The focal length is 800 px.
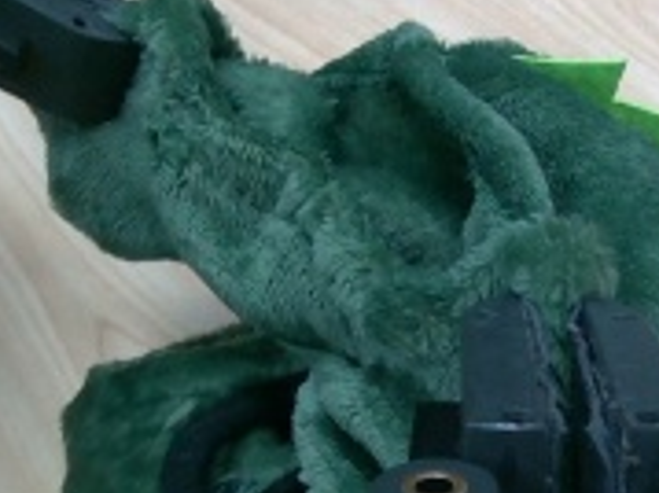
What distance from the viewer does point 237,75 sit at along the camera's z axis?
6.93 inches

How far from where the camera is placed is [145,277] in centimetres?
27.9

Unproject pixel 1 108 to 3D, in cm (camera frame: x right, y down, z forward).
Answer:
(-13.6, -5.8, 37.6)

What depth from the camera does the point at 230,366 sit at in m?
0.194

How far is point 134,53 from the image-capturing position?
0.175m

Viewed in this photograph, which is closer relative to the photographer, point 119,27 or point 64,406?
point 119,27

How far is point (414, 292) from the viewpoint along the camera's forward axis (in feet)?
0.354

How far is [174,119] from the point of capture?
0.165m

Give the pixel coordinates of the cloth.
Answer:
(362, 215)

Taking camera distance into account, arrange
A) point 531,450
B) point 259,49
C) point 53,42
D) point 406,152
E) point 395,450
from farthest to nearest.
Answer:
point 259,49, point 53,42, point 406,152, point 395,450, point 531,450

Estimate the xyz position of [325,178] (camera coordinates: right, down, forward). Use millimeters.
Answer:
(0, -12, 145)

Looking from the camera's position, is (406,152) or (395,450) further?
(406,152)

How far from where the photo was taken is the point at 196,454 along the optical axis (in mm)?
175

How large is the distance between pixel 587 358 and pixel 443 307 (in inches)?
0.87

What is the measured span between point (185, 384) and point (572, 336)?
0.397ft

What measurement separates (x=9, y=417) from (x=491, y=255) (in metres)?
0.197

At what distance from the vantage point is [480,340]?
0.089 m
